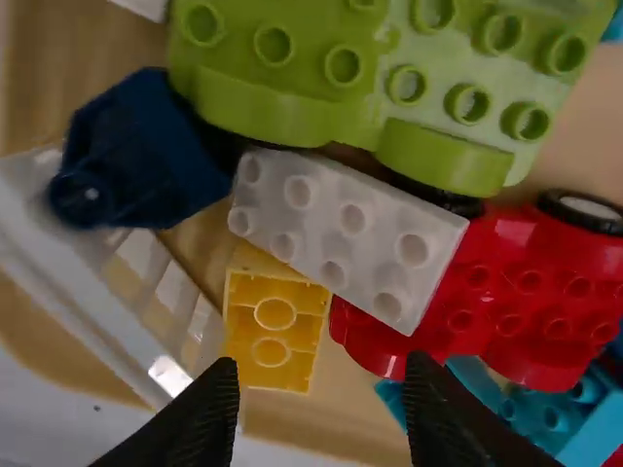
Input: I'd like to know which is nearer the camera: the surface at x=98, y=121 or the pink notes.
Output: I don't see the pink notes anywhere in the frame.
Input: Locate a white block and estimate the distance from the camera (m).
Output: x=341, y=229, 0.10 metres
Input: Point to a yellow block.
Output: x=274, y=332
